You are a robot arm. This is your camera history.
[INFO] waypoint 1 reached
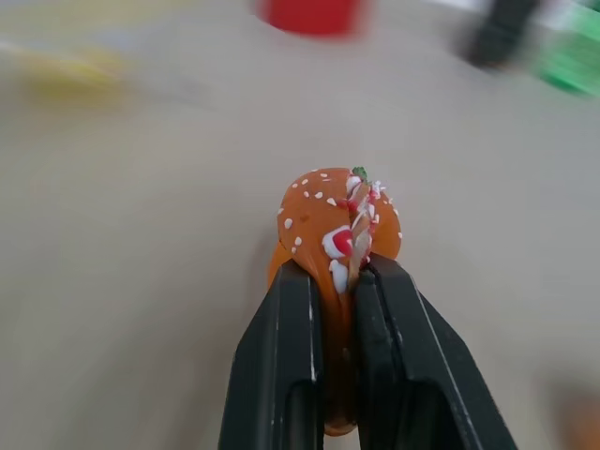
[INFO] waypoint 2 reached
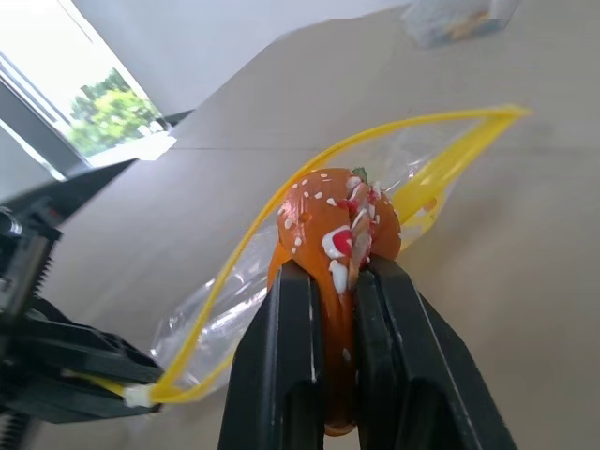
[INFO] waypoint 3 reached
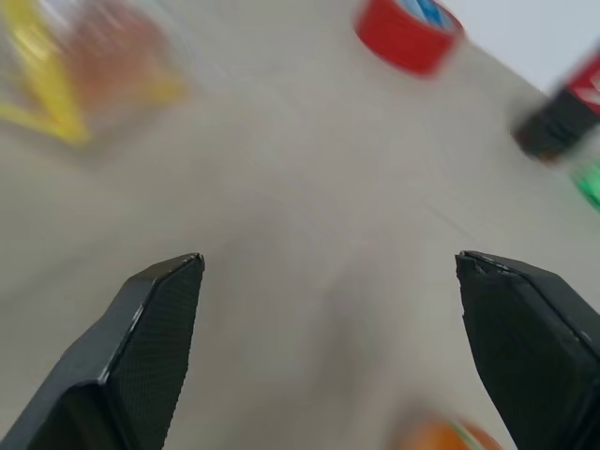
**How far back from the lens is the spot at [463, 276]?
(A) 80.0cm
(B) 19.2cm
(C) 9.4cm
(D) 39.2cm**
C

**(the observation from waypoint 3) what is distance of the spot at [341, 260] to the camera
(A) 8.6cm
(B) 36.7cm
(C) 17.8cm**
C

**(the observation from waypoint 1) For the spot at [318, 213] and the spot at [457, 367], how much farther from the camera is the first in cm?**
2.5cm.

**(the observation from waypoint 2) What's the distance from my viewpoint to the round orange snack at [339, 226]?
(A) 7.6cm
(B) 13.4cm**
A

